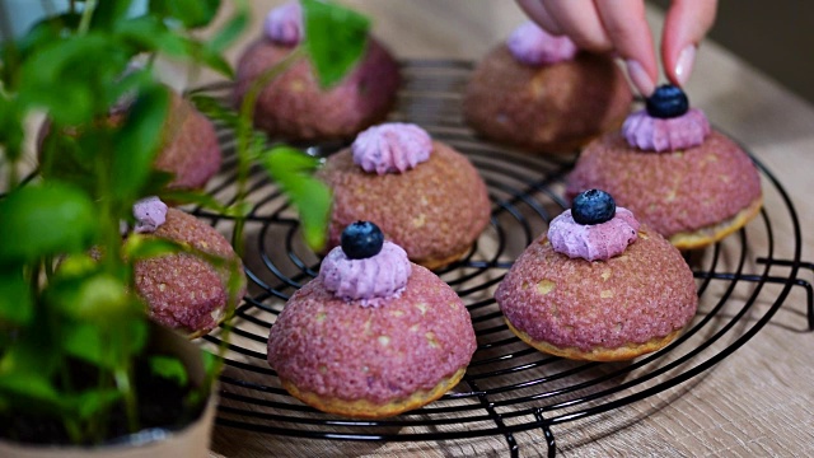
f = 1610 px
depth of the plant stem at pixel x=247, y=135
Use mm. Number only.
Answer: 473
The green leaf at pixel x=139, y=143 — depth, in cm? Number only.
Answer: 43.7
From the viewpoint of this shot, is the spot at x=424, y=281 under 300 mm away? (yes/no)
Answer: No
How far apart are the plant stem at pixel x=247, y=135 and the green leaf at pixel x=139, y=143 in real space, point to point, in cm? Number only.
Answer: 4.4
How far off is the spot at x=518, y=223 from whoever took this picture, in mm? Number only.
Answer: 730
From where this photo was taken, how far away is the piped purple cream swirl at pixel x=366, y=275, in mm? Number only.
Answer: 559
